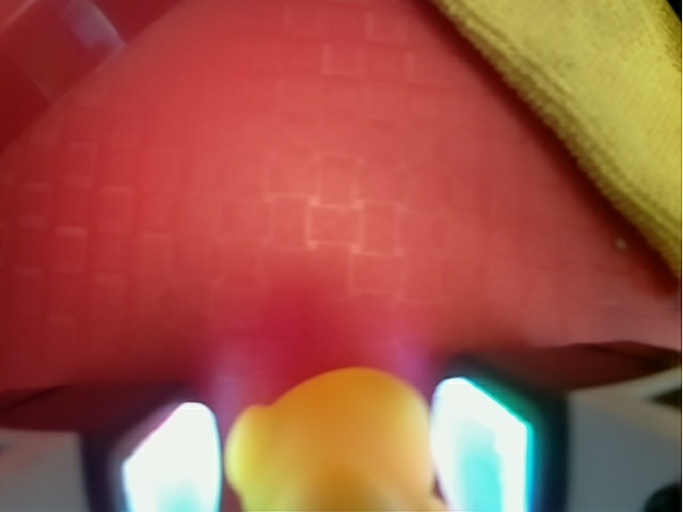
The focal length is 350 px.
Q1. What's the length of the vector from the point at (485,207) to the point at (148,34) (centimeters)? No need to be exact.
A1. 7 centimeters

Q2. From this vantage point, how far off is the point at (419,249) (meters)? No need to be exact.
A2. 0.06 meters

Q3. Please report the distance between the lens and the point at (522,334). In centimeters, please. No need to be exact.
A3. 7 centimeters

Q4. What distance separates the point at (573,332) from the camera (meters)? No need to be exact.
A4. 0.07 meters

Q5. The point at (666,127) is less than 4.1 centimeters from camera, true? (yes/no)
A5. No

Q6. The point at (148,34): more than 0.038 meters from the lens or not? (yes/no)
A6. Yes

